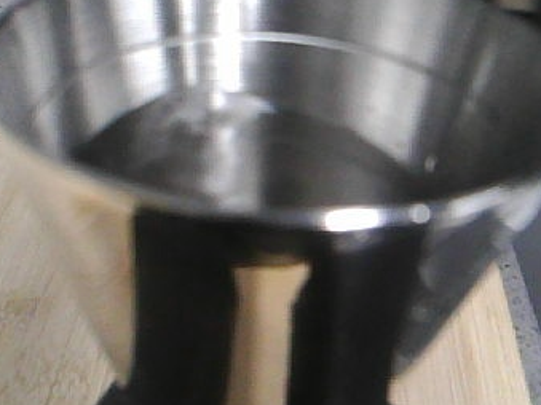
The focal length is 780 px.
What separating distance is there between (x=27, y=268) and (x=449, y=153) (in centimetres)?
15.2

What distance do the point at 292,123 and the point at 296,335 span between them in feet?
0.202

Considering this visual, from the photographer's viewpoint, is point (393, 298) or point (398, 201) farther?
point (398, 201)

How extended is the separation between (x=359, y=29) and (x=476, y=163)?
2.6cm

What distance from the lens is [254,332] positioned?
0.200 feet

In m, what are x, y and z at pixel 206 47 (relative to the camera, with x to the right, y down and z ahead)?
(-0.009, -0.023, 0.115)

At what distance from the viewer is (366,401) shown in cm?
7.1

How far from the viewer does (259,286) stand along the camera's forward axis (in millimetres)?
58

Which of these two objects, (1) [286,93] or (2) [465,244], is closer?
(2) [465,244]

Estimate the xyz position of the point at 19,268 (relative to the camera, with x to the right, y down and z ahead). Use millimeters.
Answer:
(-72, 19, 226)

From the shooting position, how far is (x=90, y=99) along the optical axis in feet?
0.341

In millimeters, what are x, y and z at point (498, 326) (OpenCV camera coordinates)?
(69, 37, 246)

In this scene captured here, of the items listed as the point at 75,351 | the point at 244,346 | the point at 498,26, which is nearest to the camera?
the point at 244,346

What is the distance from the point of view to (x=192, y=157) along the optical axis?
11.3cm

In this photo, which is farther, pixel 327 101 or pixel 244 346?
pixel 327 101

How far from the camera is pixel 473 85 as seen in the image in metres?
0.105

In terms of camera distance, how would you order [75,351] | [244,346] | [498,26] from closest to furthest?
1. [244,346]
2. [498,26]
3. [75,351]

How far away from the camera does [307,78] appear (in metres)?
0.118

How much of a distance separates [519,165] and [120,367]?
0.176ft

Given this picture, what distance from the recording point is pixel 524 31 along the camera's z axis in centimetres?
9.9

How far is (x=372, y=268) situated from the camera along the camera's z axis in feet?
0.190

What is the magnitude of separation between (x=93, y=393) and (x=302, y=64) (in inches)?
4.65
